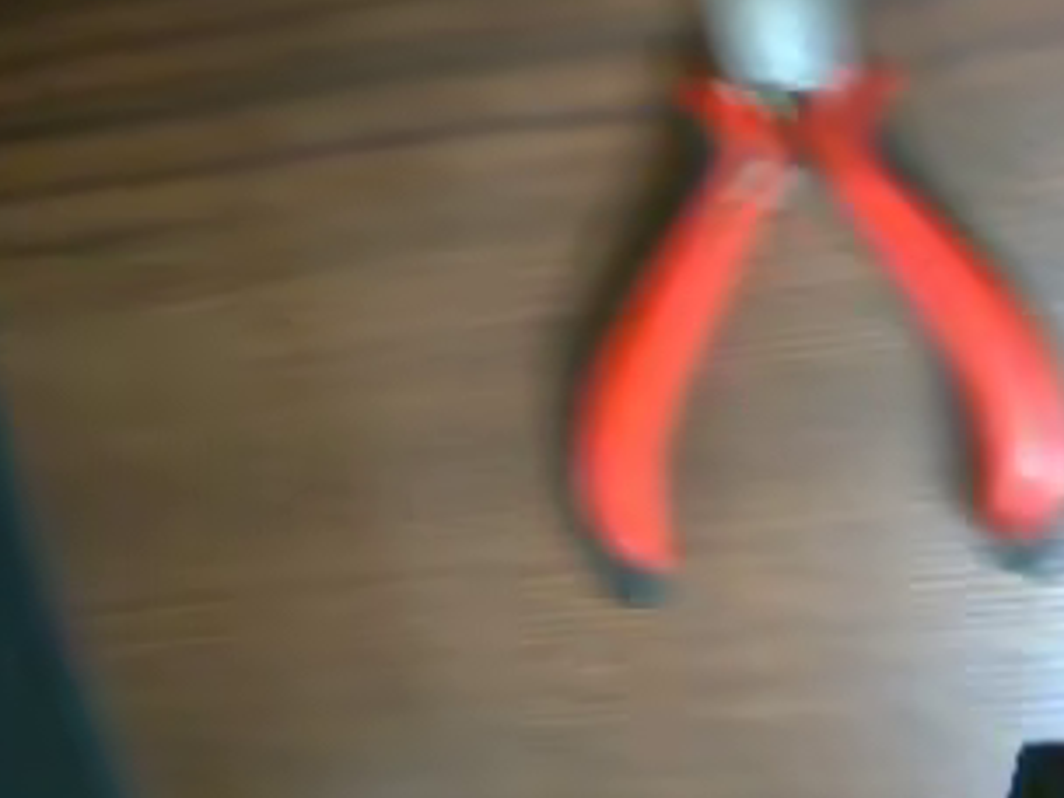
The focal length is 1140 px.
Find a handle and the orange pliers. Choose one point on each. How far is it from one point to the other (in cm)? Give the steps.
Handle: at (652, 348), depth ≈ 16.9 cm
Orange pliers: at (785, 103), depth ≈ 15.7 cm
Offset across the image ≈ 3.7 cm
Depth offset = 16.9 - 15.7 = 1.2 cm
Total distance = √(offset across the image² + depth offset²) = √(3.7² + 1.2²) = 3.9 cm
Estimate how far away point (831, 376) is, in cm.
17.7
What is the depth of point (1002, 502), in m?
0.17
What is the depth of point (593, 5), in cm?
16.4
